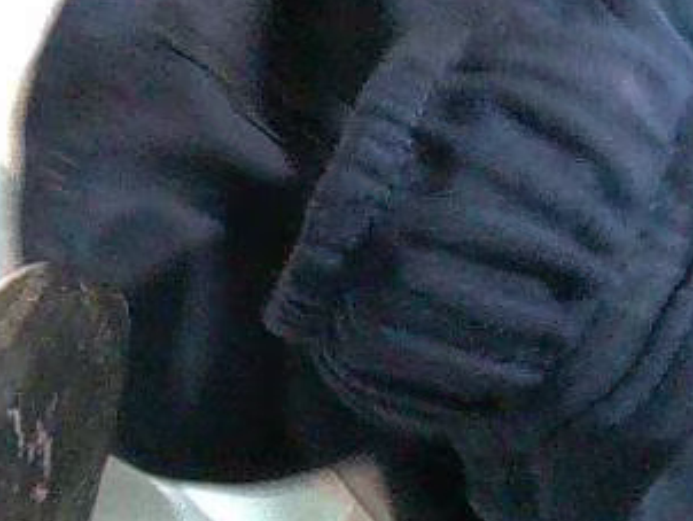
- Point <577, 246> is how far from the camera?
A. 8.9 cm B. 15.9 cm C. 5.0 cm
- A
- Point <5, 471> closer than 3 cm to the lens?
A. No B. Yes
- A
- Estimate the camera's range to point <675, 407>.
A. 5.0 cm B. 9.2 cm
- B
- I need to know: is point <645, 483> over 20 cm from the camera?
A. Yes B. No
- B
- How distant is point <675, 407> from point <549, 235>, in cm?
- 2.2 cm
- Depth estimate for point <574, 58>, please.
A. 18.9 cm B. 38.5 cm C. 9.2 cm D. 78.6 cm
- C
